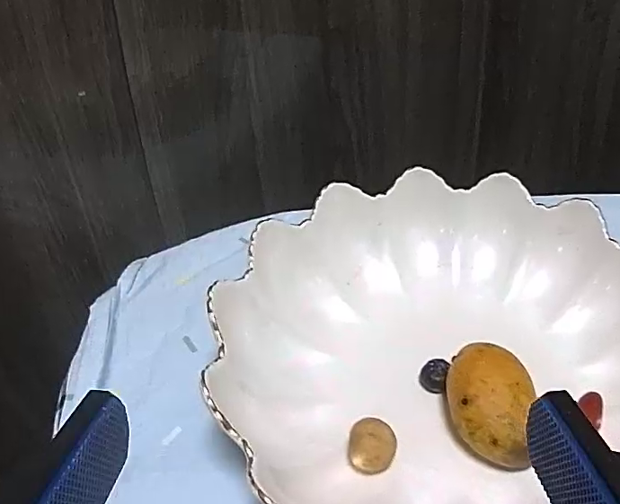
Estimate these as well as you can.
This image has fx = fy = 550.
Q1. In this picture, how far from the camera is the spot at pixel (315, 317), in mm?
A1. 344 millimeters.

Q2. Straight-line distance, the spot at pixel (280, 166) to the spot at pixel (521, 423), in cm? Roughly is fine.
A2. 35 centimeters.

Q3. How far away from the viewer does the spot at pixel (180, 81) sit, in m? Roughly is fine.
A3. 0.42 meters.

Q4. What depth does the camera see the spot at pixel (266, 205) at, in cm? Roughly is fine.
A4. 54 centimeters.

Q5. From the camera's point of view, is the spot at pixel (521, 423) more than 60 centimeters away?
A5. Nope.

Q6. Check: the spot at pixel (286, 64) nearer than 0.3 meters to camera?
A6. Nope.

